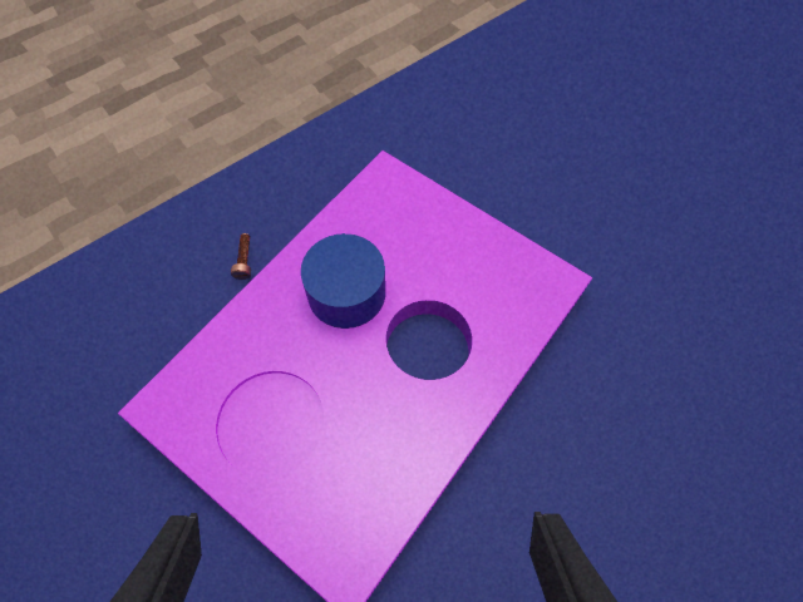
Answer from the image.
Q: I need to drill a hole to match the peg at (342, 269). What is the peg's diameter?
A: approximately 43 millimeters
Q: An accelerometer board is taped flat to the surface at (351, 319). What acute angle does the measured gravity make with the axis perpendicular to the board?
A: approximately 90 deg
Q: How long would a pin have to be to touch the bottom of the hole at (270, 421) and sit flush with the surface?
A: approximately 3 millimeters
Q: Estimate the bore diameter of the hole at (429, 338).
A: approximately 46 millimeters
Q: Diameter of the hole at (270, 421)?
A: approximately 53 millimeters
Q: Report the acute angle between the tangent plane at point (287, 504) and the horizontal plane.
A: approximately 0 deg
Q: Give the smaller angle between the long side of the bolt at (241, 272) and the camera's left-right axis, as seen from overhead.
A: approximately 89 deg
